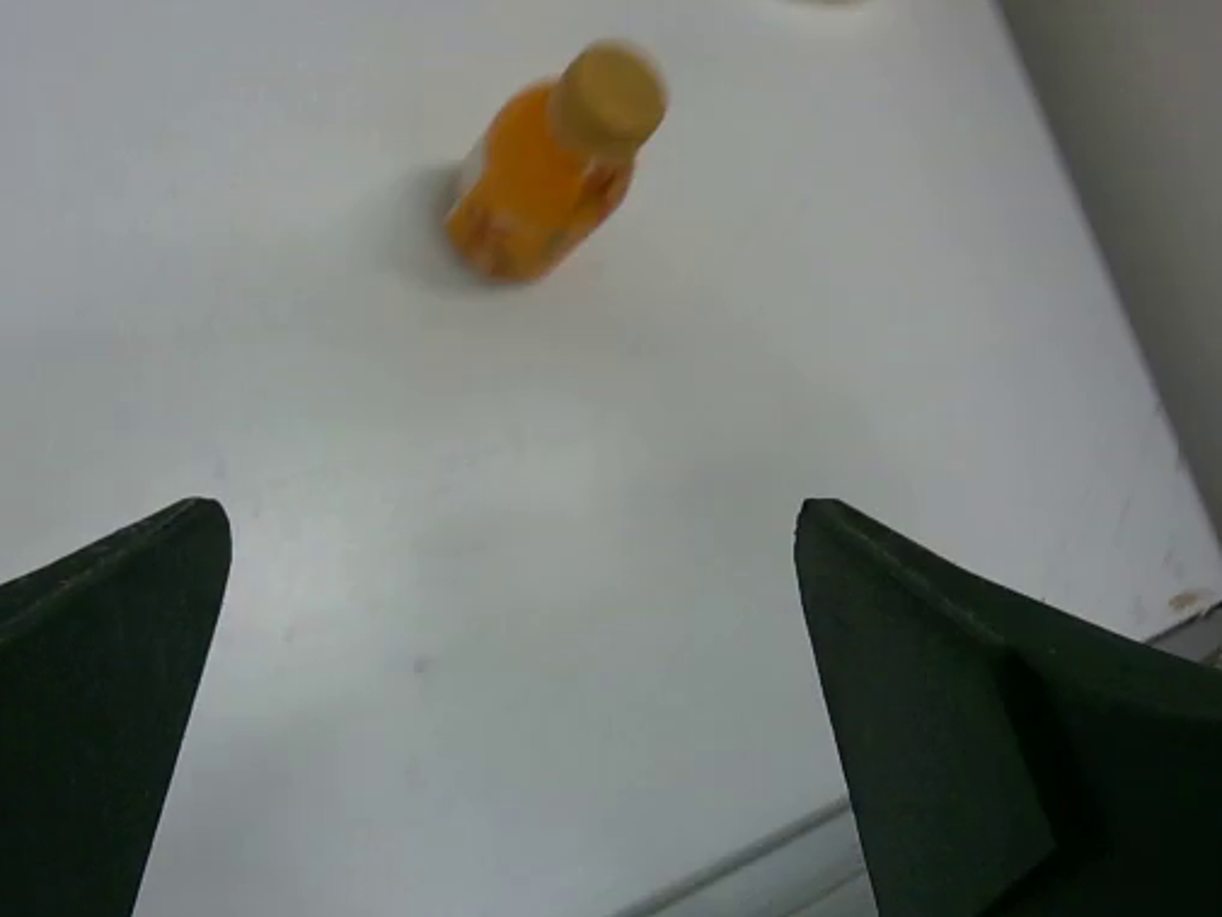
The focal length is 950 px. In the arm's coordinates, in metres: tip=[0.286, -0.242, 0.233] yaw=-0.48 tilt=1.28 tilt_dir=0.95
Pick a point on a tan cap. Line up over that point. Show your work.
Tan cap: at (613, 100)
Spot straight below the gripper: (265, 660)
Offset right in the picture ≈ 0.083 m
Offset up in the picture ≈ 0.187 m
Picture right, in the arm's axes = (cos(yaw), sin(yaw)) = (cos(-0.48), sin(-0.48)) = (0.887, -0.462)
Picture up, in the arm's axes = (-sin(yaw), cos(yaw)) = (0.462, 0.887)
Move = offset right × picture right + offset up × picture up = 0.083 × (0.887, -0.462) + 0.187 × (0.462, 0.887) = (0.160, 0.128) m
Goal = tip + move = (0.286, -0.242) + (0.160, 0.128) = (0.446, -0.114) m
Length of the move = √(0.160² + 0.128²) = 0.205 m
Already lined up (within 0.02 m)? 0.205 ≥ 0.02, so no
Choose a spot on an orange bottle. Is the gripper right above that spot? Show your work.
Orange bottle: at (552, 165)
Spot straight below the gripper: (265, 660)
Offset right in the picture ≈ 0.074 m
Offset up in the picture ≈ 0.177 m
Picture right, in the arm's axes = (cos(yaw), sin(yaw)) = (cos(-0.48), sin(-0.48)) = (0.887, -0.462)
Picture up, in the arm's axes = (-sin(yaw), cos(yaw)) = (0.462, 0.887)
Move = offset right × picture right + offset up × picture up = 0.074 × (0.887, -0.462) + 0.177 × (0.462, 0.887) = (0.147, 0.123) m
Goal = tip + move = (0.286, -0.242) + (0.147, 0.123) = (0.433, -0.119) m
Length of the move = √(0.147² + 0.123²) = 0.192 m
Lined up (within 0.02 m)? 0.192 ≥ 0.02, so no
